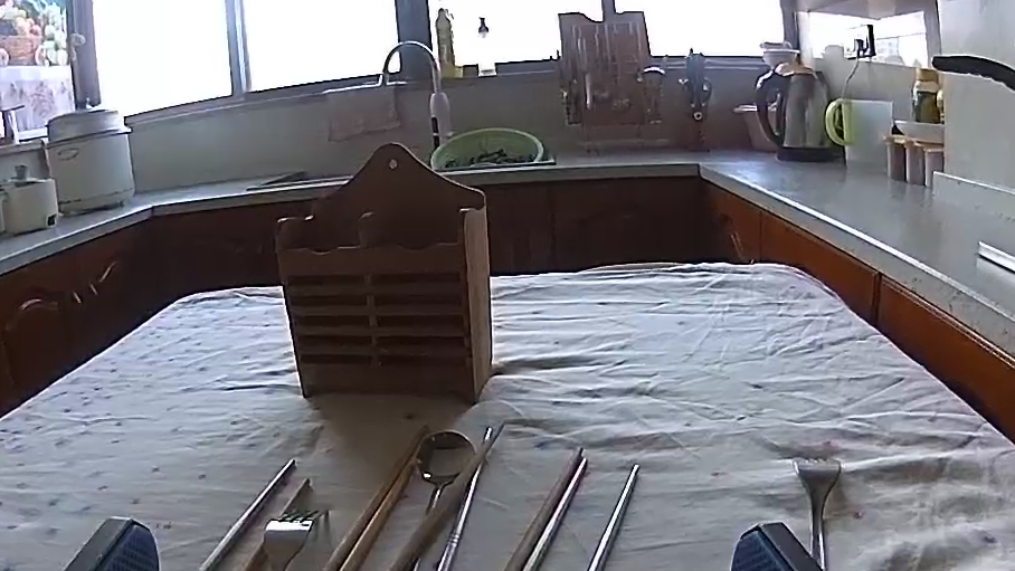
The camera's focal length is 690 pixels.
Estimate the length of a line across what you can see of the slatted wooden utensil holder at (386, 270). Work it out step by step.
Physical size ≈ 19.0 cm
Edge pixels: (379, 148), (387, 392)
Apparent size = √((387 - 379)² + (392 - 148)²) = 244 px
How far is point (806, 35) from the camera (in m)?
1.922
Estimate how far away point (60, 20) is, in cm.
219.9
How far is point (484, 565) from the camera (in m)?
0.313
